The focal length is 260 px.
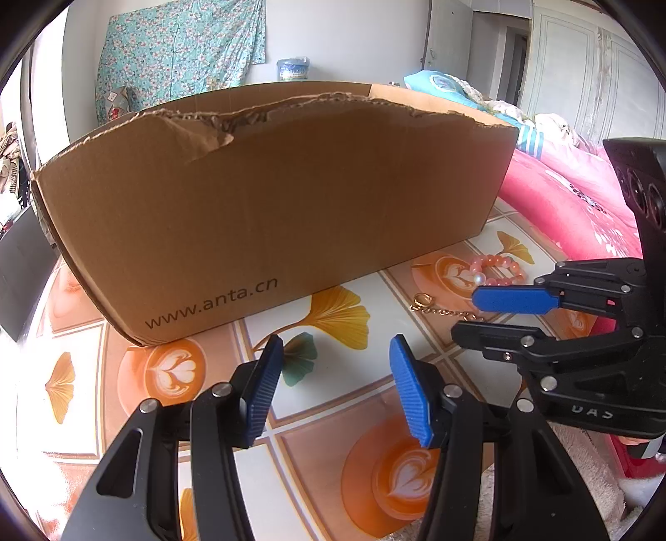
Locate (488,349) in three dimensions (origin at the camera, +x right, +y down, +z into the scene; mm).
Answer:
(78, 35, 109)

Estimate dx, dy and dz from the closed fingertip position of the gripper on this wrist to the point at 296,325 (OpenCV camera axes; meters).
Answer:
(-0.021, -0.009, 0.012)

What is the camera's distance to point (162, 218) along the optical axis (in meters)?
0.079

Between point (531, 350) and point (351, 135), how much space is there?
0.117 meters

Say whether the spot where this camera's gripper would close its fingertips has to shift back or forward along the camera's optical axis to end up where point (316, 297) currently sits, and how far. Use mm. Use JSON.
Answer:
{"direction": "forward", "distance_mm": 27}

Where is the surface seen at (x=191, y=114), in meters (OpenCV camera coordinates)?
(-0.045, -0.053, 0.059)

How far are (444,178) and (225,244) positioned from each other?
0.434 feet

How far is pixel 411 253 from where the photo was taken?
0.599 feet

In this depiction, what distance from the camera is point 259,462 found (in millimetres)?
88

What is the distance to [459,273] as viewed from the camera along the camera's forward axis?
182 mm

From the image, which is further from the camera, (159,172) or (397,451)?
(397,451)

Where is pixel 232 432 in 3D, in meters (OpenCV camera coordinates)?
(-0.031, 0.047, 0.064)

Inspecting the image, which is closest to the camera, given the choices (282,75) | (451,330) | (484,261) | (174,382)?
(174,382)

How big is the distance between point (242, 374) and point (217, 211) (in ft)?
0.209

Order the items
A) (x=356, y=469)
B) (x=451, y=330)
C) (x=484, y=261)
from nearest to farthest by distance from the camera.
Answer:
(x=356, y=469), (x=451, y=330), (x=484, y=261)

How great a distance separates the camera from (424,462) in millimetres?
90

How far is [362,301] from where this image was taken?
0.158 metres

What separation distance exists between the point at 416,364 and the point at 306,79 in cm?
220.5

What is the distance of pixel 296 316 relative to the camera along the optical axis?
147 millimetres

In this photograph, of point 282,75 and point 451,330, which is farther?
point 282,75

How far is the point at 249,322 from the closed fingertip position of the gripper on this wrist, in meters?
0.051

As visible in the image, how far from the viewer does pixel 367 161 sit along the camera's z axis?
0.108m

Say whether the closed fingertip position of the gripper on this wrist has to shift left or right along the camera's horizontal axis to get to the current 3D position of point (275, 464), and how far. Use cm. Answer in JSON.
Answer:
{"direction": "left", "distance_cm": 2.5}

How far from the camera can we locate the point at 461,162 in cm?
13.8

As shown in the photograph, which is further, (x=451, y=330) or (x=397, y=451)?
(x=451, y=330)

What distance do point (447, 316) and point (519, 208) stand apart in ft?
1.023

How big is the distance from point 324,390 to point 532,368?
9.6 centimetres
